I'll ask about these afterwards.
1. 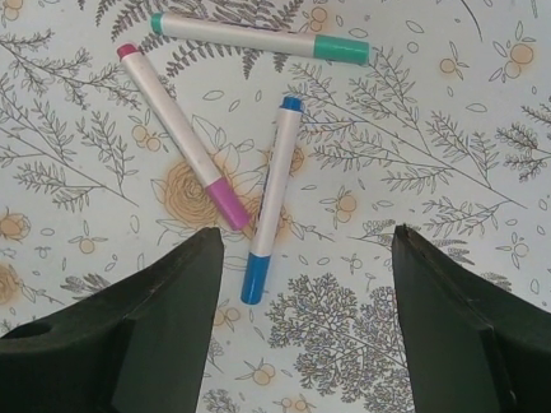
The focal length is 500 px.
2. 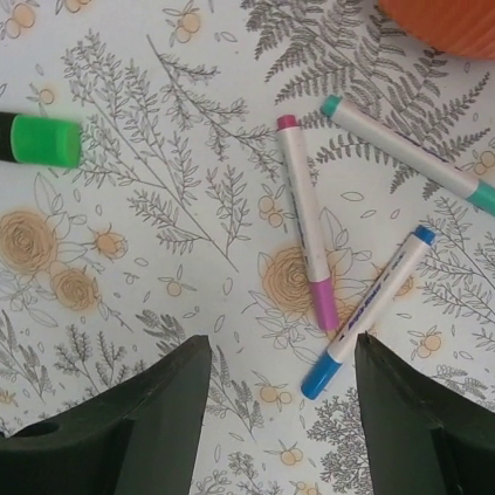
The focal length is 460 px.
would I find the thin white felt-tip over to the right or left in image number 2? right
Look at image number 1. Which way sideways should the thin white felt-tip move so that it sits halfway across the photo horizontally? right
